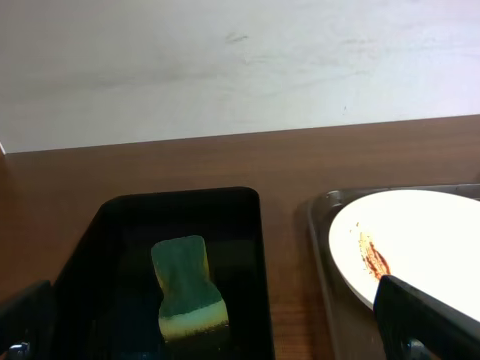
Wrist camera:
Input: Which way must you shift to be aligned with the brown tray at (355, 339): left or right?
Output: right
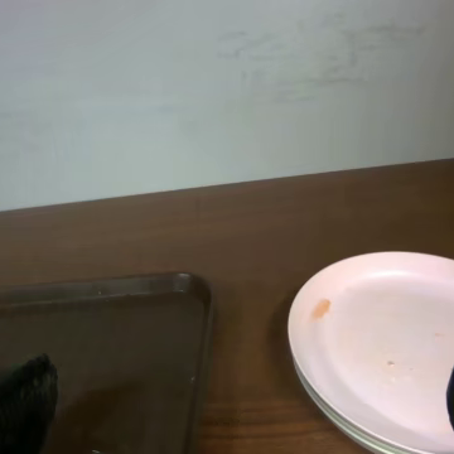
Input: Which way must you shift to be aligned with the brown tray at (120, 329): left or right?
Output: left
